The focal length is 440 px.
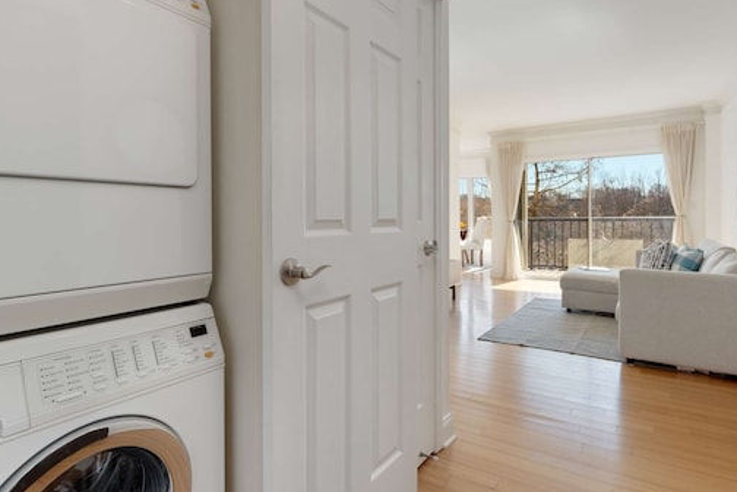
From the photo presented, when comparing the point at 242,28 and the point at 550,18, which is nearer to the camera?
the point at 242,28

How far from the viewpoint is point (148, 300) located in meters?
1.04

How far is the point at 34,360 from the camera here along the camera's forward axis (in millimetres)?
847

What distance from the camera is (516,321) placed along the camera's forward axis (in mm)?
4466

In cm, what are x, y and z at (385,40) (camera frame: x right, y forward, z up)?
(6, 143, 69)

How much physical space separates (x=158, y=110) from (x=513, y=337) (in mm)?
3570

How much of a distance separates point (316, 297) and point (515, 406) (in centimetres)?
181

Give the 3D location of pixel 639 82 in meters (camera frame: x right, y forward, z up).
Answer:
(3.04, 4.76, 1.83)

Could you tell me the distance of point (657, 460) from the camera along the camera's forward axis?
1972 millimetres

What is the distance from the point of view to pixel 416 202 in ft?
5.48

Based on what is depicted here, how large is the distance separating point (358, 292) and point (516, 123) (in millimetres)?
6299

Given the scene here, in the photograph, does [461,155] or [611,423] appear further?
[461,155]

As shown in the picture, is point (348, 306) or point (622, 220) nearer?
point (348, 306)

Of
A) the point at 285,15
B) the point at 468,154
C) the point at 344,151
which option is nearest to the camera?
the point at 285,15

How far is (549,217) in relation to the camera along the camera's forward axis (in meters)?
7.41

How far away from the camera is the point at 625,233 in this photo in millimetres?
6743

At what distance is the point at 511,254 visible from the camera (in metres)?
7.43

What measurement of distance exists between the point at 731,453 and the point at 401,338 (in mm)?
1707

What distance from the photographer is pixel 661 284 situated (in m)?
3.06

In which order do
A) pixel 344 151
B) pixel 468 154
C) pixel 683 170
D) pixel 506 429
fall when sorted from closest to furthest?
1. pixel 344 151
2. pixel 506 429
3. pixel 683 170
4. pixel 468 154

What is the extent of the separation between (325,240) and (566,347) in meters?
3.05

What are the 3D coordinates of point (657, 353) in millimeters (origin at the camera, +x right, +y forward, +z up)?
(2036, 3100, -751)

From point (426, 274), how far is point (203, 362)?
1.11m
